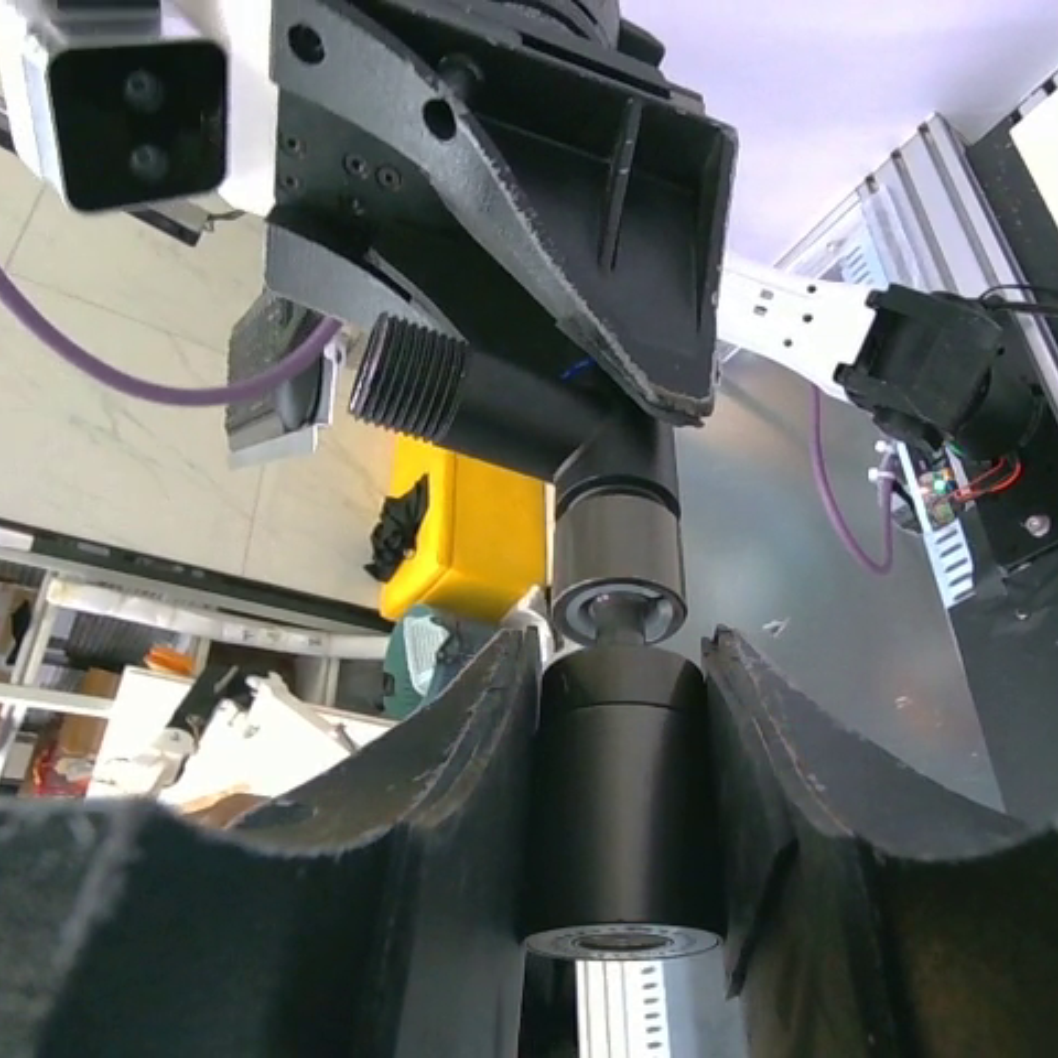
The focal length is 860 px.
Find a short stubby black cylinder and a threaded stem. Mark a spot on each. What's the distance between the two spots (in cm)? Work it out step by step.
Short stubby black cylinder: at (624, 847), depth ≈ 9.9 cm
Threaded stem: at (415, 364), depth ≈ 14.7 cm
Gap across the image ≈ 7.5 cm
Depth gap = 14.7 − 9.9 = 4.8 cm
Total distance = √(gap across the image² + depth gap²) = √(7.5² + 4.8²) = 8.9 cm
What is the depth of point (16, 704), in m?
2.148
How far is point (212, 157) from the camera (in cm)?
20.8
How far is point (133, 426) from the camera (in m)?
2.411
